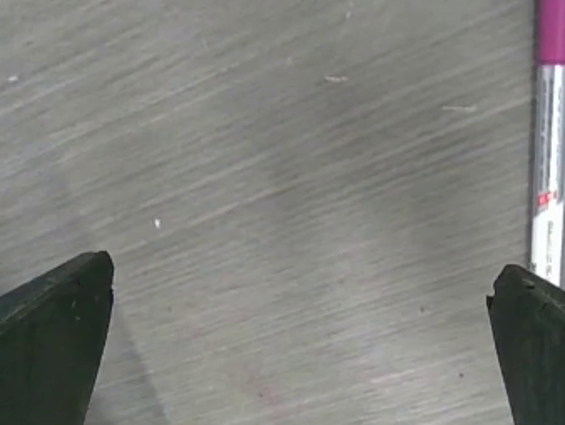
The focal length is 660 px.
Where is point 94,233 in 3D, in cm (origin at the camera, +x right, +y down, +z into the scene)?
(-8.1, 0.9, 28.6)

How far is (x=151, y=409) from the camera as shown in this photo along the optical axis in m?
0.290

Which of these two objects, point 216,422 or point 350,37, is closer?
point 350,37

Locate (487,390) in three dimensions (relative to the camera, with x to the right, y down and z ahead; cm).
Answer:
(7.8, 6.8, 24.7)

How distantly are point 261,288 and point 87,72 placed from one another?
11.6 centimetres

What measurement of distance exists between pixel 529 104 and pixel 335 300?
0.104 metres

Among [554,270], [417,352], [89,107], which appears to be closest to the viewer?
[554,270]

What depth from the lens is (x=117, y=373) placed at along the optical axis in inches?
11.52

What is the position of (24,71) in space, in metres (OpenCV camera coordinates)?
(-0.111, -0.061, 0.285)

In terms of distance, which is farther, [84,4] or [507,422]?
[84,4]

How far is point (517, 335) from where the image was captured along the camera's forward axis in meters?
0.128

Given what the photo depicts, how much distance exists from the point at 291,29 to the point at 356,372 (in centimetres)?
13.6

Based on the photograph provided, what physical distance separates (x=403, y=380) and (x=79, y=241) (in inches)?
5.88

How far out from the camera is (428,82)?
237 mm

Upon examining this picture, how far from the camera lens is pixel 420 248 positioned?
24.6cm

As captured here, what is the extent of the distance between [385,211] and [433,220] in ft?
0.060

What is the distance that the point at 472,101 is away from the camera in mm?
233

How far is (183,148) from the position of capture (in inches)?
10.57

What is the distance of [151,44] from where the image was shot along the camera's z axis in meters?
0.266

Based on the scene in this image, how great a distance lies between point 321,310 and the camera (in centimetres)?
26.1

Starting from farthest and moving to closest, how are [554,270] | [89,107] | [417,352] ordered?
[89,107] → [417,352] → [554,270]

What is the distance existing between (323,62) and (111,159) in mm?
99
